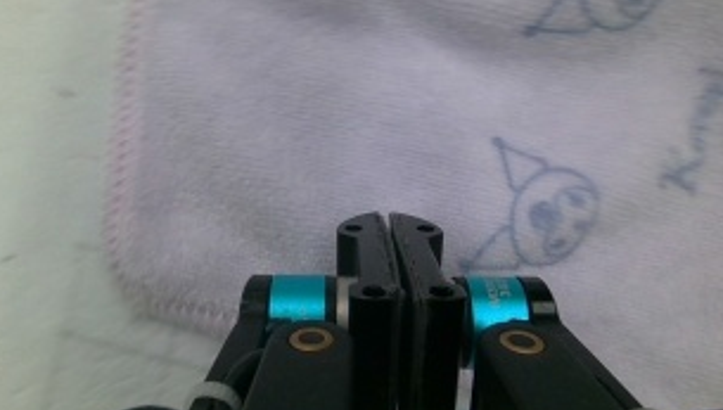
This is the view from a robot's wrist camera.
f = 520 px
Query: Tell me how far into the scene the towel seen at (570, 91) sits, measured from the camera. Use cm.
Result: The range from the camera to the towel seen at (570, 91) is 11.7 cm.
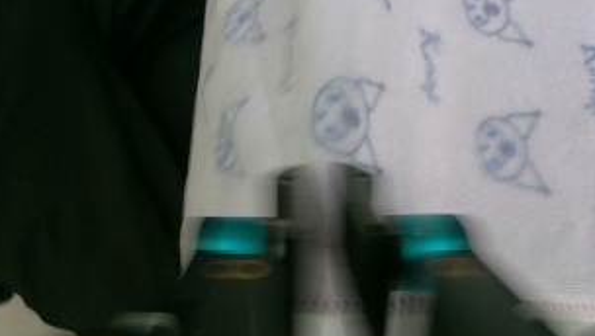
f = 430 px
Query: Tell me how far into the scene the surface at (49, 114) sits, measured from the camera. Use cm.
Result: The range from the camera to the surface at (49, 114) is 30.2 cm.
